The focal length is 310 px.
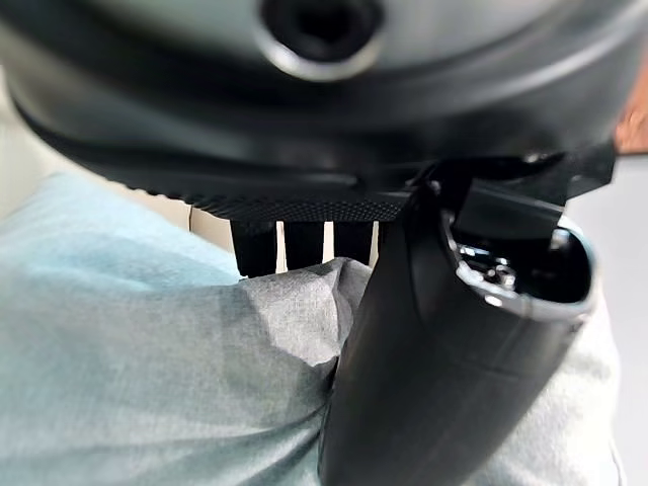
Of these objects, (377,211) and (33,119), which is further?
(377,211)

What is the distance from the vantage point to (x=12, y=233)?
12.6cm

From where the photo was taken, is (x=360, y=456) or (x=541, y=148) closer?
(x=541, y=148)

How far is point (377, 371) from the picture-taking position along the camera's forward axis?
0.071 meters

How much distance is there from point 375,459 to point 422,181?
71 mm

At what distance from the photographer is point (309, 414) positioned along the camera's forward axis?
0.083 m

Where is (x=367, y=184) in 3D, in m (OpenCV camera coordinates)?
(0.006, -0.014, 0.061)

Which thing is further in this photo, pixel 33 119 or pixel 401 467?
pixel 401 467

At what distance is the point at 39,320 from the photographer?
10.3 centimetres

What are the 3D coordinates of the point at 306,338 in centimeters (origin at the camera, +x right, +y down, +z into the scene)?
(-0.9, 2.3, 8.4)

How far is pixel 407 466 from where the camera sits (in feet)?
0.250

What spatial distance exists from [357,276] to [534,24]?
0.076 meters

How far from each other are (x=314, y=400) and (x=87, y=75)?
82 millimetres

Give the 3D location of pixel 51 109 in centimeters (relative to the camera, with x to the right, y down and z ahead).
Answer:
(-4.7, -2.4, 5.0)

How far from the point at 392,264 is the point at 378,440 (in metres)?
0.046

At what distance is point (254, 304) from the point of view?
84 millimetres

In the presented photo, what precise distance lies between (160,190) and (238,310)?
0.036 meters

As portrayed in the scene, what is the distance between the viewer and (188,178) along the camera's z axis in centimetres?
6.0

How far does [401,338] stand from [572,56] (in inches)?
2.12

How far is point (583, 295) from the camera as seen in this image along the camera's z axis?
55mm

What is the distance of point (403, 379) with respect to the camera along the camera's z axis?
67mm
